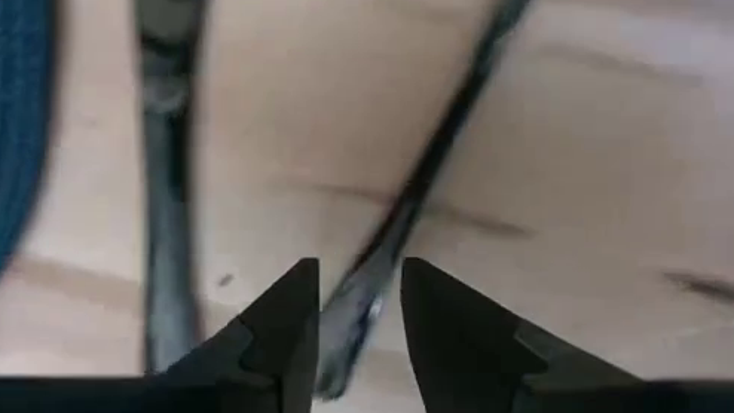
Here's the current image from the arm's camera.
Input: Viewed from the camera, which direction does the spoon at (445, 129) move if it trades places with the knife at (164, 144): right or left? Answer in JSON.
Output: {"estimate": "left"}
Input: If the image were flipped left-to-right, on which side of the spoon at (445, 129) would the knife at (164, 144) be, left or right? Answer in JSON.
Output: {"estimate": "right"}
